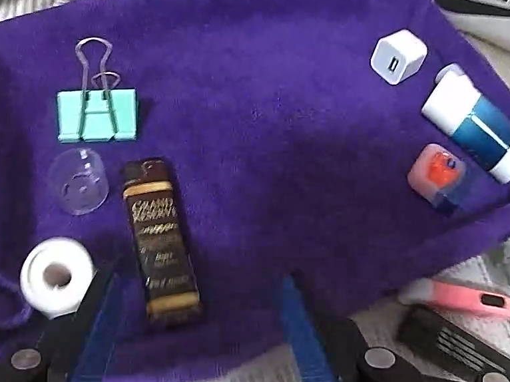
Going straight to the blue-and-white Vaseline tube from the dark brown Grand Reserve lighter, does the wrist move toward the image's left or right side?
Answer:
Right
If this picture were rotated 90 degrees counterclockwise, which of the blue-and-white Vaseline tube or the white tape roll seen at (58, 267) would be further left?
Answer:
The blue-and-white Vaseline tube
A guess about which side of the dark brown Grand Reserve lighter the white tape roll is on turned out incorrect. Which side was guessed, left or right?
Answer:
Right
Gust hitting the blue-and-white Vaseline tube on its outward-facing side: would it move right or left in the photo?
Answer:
Left
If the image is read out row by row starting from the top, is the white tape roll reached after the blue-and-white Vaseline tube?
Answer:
Yes
